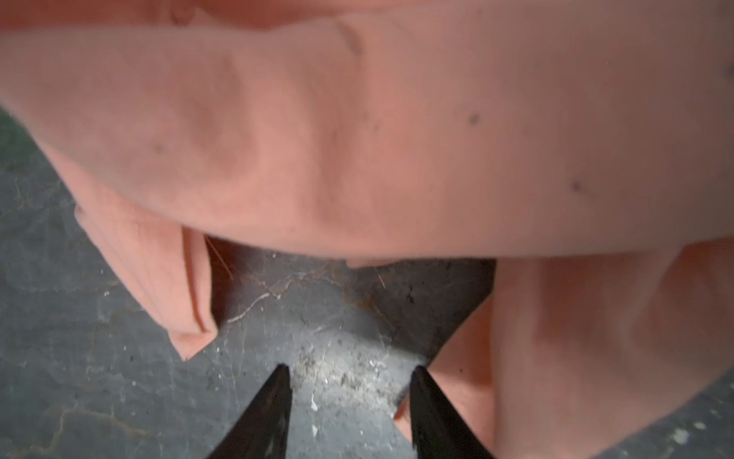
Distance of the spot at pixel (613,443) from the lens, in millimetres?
About 96 mm.
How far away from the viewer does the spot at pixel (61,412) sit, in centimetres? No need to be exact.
About 19 cm.
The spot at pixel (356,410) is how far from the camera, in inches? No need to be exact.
About 5 in.
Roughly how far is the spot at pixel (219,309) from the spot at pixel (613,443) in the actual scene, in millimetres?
About 188 mm.
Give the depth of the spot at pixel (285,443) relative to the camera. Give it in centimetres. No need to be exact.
About 9 cm.
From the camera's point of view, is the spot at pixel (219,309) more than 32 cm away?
No.
